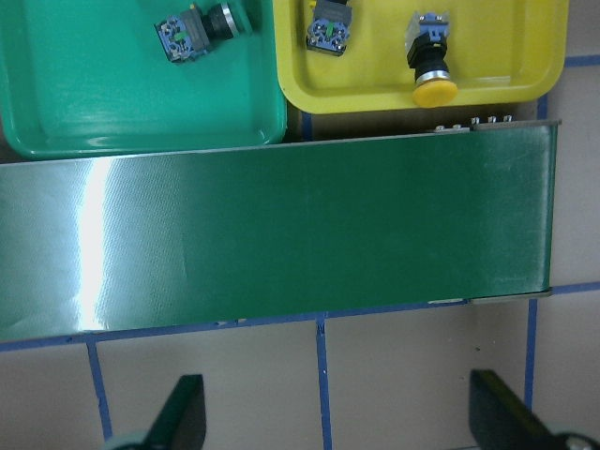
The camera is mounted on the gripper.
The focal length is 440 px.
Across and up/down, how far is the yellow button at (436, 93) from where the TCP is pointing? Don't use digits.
right by ten centimetres and up by fifteen centimetres
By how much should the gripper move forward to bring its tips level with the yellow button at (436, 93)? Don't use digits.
twenty-three centimetres
